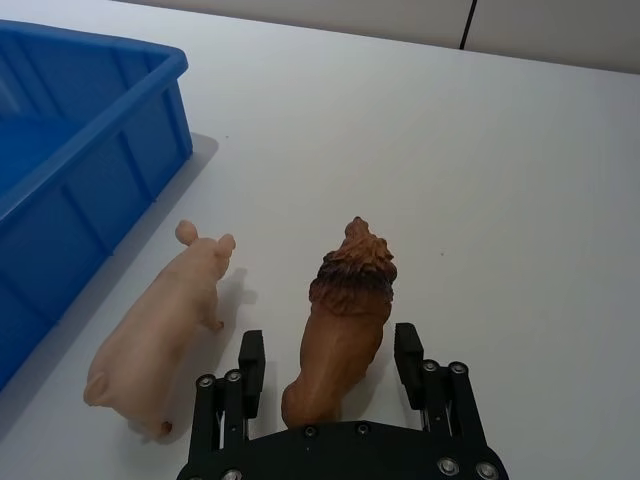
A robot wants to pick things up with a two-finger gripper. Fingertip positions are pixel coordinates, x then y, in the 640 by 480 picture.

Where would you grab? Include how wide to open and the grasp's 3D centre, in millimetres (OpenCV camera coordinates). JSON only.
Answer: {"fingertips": [[123, 307], [251, 335]], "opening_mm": 64, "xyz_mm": [-63, 38, 186]}

